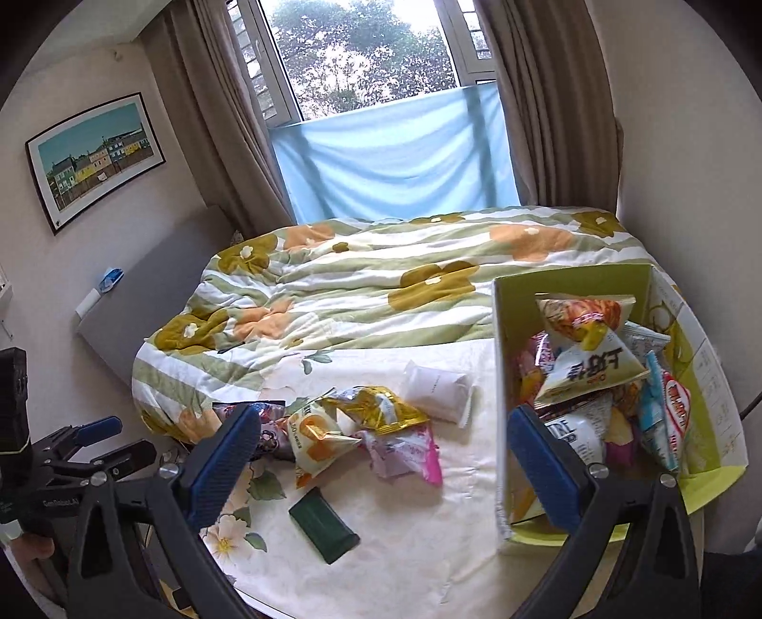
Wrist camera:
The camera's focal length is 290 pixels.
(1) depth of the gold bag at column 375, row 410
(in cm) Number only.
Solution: 31.6
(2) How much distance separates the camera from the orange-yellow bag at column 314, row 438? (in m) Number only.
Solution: 0.311
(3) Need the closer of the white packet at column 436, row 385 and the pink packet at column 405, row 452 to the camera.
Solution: pink packet
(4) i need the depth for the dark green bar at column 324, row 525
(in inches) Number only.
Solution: 10.7
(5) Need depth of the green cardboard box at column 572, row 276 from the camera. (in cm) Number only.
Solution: 30.9
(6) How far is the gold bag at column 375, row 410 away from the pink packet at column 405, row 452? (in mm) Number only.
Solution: 58
